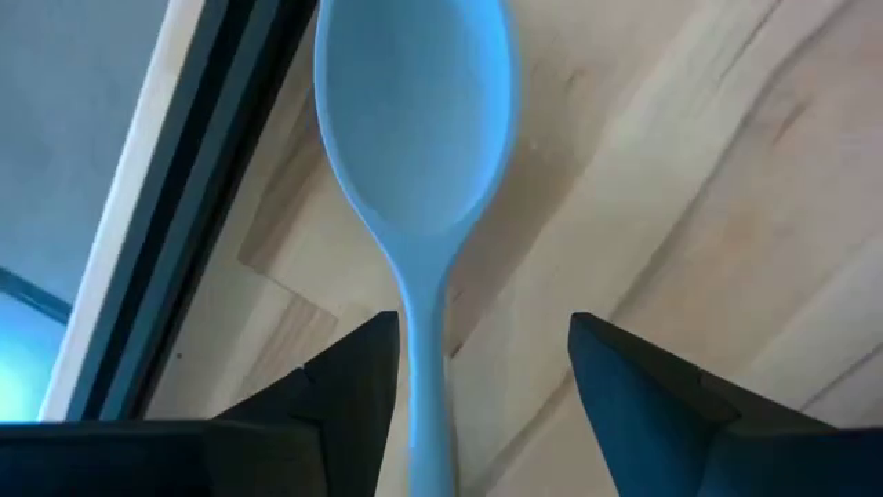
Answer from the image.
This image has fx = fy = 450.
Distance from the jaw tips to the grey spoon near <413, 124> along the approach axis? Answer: Measured along the approach axis, the fingertips are short of the grey spoon near <413, 124> by 3.6 cm.
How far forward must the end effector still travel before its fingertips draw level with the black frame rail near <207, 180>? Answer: The along-axis distance from the fingertips to the black frame rail near <207, 180> works out to 4.4 cm.
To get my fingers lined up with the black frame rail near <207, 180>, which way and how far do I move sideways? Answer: The lateral offset of the black frame rail near <207, 180> from the gripper fingertips is 8.6 cm to the left.
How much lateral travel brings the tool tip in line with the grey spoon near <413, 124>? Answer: The side-to-side move that centers the gripper on the grey spoon near <413, 124> is 1.9 cm to the left.
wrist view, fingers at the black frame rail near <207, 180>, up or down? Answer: Seen from the hand camera, aiming at the black frame rail near <207, 180> calls for a shift up.
